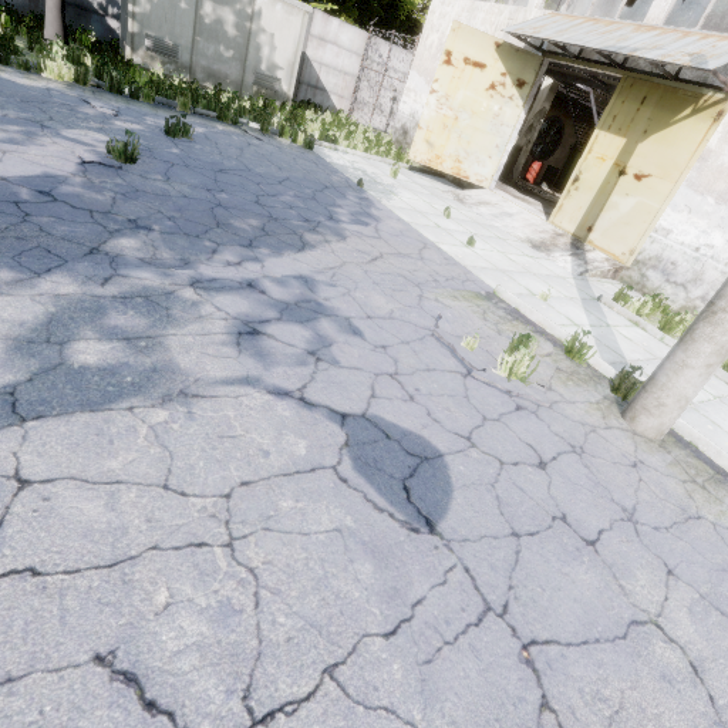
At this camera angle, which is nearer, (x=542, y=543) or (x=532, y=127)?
(x=542, y=543)

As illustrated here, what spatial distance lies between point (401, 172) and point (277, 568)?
14.1 meters

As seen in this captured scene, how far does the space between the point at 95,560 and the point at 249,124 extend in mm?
12863

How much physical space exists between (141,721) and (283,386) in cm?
226

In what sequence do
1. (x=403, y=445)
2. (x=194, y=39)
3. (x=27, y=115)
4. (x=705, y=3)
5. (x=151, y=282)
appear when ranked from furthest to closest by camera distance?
(x=705, y=3)
(x=194, y=39)
(x=27, y=115)
(x=151, y=282)
(x=403, y=445)

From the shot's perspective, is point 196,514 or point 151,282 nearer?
point 196,514

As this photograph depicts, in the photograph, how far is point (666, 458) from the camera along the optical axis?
4.61 meters

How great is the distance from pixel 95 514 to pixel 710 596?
13.3 ft

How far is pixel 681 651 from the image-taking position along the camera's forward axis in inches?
108

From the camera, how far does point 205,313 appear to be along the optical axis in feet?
14.0

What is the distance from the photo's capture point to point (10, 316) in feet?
11.4

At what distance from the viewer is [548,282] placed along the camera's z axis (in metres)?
8.98

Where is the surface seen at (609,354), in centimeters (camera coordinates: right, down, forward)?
(370, -15, 663)

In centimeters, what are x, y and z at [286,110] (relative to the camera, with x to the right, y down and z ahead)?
(-253, -845, 1511)

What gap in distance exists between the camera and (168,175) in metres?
7.13

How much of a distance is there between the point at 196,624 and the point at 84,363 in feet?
6.67

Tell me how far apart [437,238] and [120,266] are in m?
6.20

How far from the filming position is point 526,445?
4047 mm

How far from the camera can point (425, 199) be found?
39.5ft

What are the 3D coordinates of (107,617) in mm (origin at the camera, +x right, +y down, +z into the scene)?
(-1101, 1093, 2065)

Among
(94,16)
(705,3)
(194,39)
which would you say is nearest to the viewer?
(194,39)

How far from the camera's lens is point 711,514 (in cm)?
403

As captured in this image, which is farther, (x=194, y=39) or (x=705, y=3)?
(x=705, y=3)
